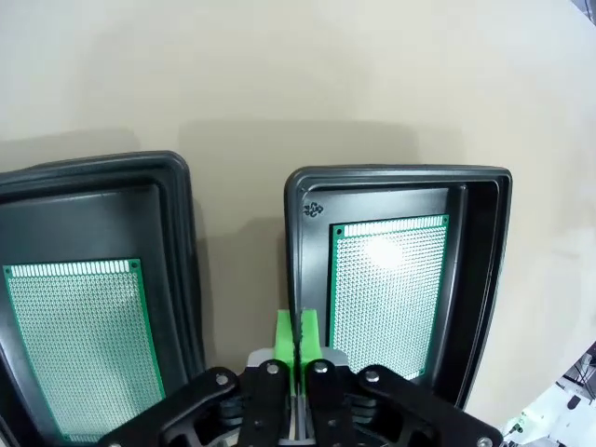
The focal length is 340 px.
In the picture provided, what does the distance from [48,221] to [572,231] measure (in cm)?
48.9

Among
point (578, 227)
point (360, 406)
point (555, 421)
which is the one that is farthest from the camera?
point (555, 421)

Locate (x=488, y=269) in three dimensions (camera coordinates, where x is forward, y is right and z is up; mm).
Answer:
(166, 106, -23)

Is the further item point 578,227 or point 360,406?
point 578,227

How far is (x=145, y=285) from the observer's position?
0.504 ft

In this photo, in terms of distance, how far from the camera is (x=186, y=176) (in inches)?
5.02

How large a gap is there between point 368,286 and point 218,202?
0.09 metres

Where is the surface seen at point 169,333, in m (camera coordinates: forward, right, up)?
(0.162, -0.068, -0.056)

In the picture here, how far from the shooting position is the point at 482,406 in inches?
12.05

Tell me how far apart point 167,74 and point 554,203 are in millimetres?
366

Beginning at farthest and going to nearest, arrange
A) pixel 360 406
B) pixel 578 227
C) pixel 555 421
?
pixel 555 421 → pixel 578 227 → pixel 360 406

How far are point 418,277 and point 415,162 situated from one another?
0.07 m

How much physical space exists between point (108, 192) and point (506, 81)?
295mm

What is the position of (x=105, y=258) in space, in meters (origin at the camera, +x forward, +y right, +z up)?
(0.144, -0.093, -0.015)

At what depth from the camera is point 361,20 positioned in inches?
6.72

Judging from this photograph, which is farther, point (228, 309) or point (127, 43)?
point (228, 309)

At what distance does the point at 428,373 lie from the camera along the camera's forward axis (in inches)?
7.86

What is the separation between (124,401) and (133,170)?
135mm

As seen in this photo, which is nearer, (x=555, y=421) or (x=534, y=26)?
(x=534, y=26)

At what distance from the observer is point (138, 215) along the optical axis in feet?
0.48

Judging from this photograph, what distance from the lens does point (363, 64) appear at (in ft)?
0.58

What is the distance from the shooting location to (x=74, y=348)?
0.473ft

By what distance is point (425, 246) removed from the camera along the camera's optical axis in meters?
0.17
